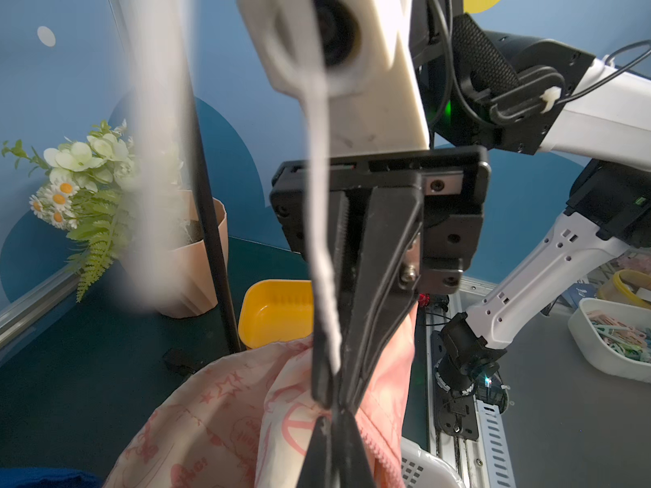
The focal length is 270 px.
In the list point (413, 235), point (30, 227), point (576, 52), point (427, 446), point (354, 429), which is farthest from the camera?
point (30, 227)

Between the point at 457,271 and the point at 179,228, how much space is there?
46.6cm

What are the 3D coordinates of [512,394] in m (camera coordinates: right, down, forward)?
(0.360, 0.270, 0.500)

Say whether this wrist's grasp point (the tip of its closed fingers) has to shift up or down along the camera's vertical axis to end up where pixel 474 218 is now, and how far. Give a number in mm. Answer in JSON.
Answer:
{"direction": "up", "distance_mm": 67}

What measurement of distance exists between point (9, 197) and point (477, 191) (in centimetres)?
65.0

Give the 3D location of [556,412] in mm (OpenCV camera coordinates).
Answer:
(434, 293, 481)

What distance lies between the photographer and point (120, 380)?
1.453 ft

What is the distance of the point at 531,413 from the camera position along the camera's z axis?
0.475 metres

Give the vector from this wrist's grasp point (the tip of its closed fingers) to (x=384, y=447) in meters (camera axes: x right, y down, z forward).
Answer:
(0.024, 0.029, 0.025)

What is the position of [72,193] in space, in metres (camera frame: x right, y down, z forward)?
(-0.280, -0.052, 0.314)

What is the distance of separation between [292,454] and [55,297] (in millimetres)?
627

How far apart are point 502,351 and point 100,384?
63.8 centimetres

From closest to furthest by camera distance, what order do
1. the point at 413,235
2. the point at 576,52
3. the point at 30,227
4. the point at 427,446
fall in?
the point at 413,235 → the point at 576,52 → the point at 427,446 → the point at 30,227

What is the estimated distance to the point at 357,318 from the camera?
10.0 centimetres

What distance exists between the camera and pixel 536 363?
0.558 metres

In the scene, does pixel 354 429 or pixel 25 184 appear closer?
pixel 354 429

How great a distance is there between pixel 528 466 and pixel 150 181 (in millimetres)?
691

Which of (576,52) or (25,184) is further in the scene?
(25,184)

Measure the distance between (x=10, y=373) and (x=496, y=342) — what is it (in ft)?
2.504

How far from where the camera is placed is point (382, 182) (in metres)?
0.126

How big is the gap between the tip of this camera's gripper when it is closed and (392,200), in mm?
83

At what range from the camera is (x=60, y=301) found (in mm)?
513

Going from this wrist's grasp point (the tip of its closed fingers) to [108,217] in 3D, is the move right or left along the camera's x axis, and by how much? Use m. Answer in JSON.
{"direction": "left", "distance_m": 0.265}

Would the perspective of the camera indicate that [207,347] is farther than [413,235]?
Yes

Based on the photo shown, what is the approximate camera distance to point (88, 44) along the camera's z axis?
20.00 inches

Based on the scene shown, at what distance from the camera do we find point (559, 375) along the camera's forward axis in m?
0.541

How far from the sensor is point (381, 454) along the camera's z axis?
113mm
